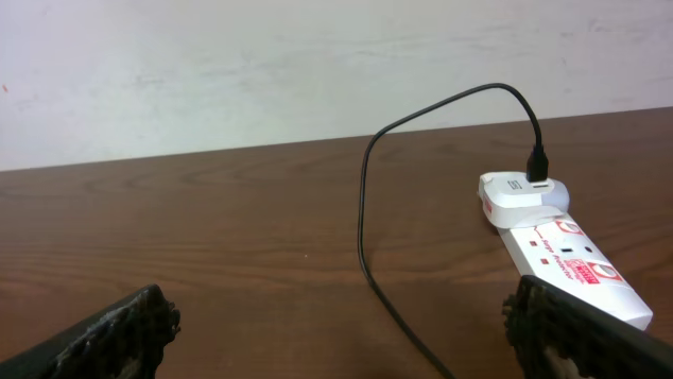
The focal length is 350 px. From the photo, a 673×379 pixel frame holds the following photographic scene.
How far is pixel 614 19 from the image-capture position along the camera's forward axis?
1.647 ft

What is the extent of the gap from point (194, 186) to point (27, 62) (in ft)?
1.27

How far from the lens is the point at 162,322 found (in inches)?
3.53

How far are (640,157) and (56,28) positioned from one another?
34.65 inches

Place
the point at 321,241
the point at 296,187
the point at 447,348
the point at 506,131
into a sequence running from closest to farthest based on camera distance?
the point at 447,348 → the point at 321,241 → the point at 296,187 → the point at 506,131

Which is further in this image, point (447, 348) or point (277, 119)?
point (277, 119)

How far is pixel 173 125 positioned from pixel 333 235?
1.392 feet

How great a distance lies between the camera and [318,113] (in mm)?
604

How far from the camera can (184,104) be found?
0.61 metres

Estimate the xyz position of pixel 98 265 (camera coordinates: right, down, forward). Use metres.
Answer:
(-0.285, 0.091, 0.405)

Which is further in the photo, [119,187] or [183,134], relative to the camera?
[183,134]

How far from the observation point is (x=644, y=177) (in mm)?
396

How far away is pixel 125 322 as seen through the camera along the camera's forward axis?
75 millimetres

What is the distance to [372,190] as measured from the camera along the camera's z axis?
455 mm

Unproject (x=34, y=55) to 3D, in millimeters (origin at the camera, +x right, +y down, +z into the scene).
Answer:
(-522, -231, 582)

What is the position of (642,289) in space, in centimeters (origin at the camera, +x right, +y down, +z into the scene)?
(24.5, 8.0, 27.7)

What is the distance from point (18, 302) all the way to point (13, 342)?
6.5 cm

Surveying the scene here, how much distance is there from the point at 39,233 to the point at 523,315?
628mm

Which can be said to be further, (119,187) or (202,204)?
(119,187)

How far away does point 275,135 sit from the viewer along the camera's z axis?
0.63 metres

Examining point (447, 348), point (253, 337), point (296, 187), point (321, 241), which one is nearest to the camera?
point (447, 348)

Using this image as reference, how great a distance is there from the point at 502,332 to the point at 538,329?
0.660 ft

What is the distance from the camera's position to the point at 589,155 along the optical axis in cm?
44.9
